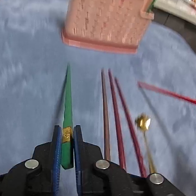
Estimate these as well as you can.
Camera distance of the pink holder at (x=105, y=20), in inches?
12.8 inches
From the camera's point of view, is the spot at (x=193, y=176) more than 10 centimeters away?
Yep
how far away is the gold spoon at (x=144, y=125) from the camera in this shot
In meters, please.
0.275 meters
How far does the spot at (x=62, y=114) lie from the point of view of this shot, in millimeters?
248 millimeters
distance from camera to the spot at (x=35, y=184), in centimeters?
6.5 centimeters
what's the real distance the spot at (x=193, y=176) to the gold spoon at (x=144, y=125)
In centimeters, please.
13.7 centimeters
